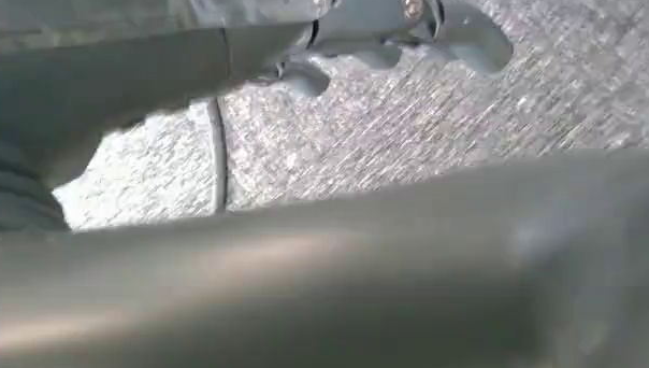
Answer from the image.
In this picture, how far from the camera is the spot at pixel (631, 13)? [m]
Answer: The spot at pixel (631, 13) sits about 0.397 meters away.
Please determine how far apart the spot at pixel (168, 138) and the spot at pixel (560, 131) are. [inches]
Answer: About 16.6 inches apart.
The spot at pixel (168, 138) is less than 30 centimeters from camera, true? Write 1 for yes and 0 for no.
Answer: 0
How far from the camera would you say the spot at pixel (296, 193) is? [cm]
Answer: It's about 49.0 centimeters away.
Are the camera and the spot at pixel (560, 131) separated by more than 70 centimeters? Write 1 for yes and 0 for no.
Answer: 0
